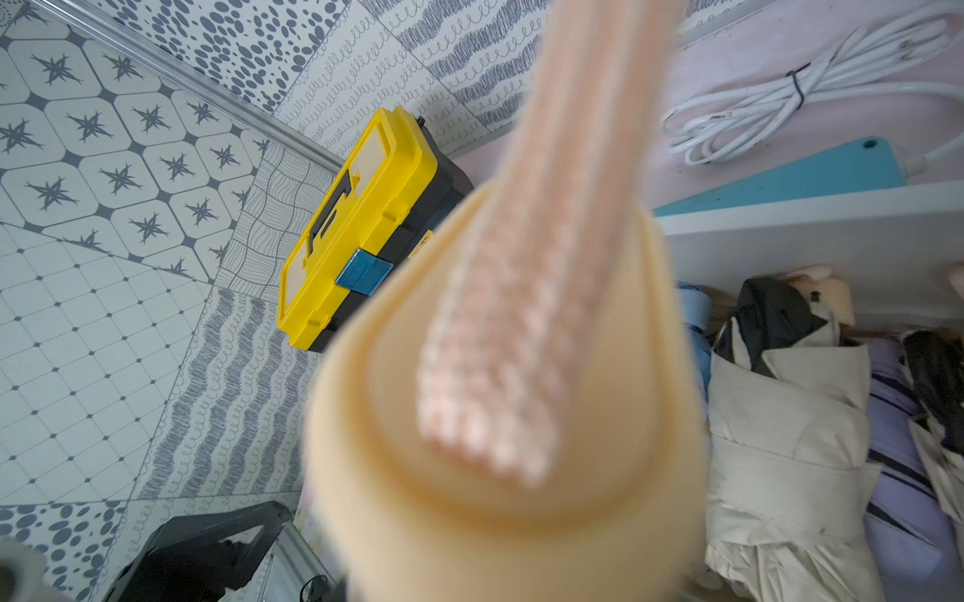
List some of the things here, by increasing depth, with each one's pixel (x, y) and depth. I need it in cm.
- beige folded garment: [792, 481], 15.9 cm
- black plastic object: [187, 559], 21.6 cm
- blue power strip: [869, 163], 22.4 cm
- white coiled cable: [854, 67], 24.5 cm
- yellow black toolbox: [387, 200], 42.9 cm
- black plastic object: [449, 185], 43.8 cm

